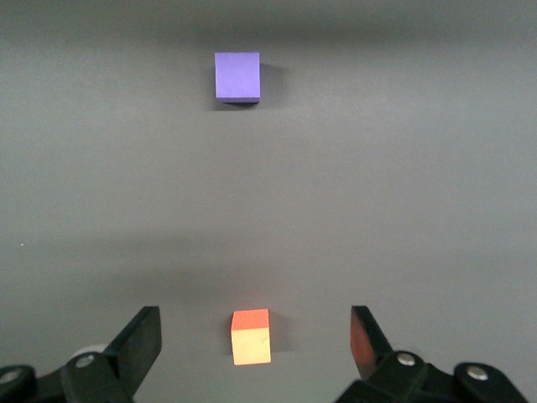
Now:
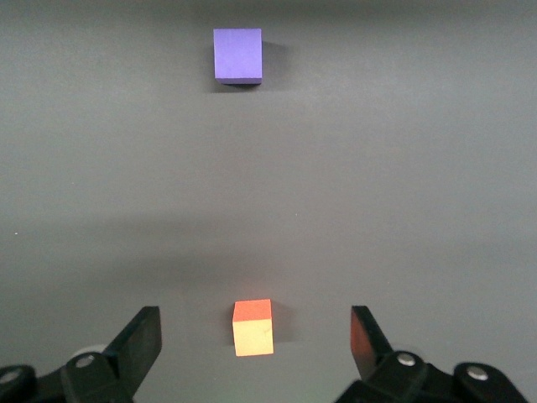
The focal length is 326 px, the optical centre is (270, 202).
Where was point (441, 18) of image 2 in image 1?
[427, 42]
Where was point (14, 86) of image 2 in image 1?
[27, 104]
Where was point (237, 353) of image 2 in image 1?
[235, 362]
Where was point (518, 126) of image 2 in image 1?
[502, 142]
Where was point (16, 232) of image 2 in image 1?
[22, 243]
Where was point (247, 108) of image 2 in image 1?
[245, 125]
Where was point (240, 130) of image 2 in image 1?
[239, 146]
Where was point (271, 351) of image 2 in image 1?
[268, 360]
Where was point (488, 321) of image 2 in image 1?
[481, 331]
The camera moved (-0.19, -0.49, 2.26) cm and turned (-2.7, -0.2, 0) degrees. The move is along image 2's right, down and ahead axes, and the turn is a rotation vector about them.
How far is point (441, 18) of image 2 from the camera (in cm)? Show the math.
Same point in image 1: (427, 42)
Lens distortion: small
Without the rotation = (427, 42) rotated by (2.7, 0.2, 0) degrees = (432, 22)
Parallax in x = 432 - 441 = -9 px, too small to triangulate
Estimated depth ≈ 47.0 cm
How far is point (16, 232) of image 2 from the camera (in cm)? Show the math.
Same point in image 1: (22, 243)
Lens distortion: small
Without the rotation = (22, 243) rotated by (2.7, 0.2, 0) degrees = (25, 227)
Parallax in x = 25 - 16 = 9 px, too small to triangulate
Estimated depth ≈ 51.9 cm
